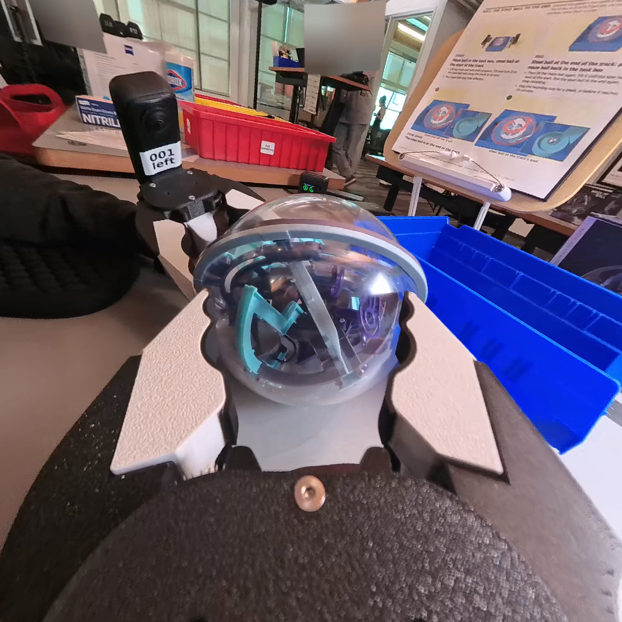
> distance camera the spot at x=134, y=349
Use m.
0.237 m.
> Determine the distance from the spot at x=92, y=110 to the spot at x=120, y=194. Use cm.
49.5 cm.
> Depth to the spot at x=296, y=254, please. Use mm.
120 mm.
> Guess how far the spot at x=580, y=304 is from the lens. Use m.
0.319 m.
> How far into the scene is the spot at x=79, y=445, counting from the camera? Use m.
0.061 m.
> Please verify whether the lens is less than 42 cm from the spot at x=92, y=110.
No.
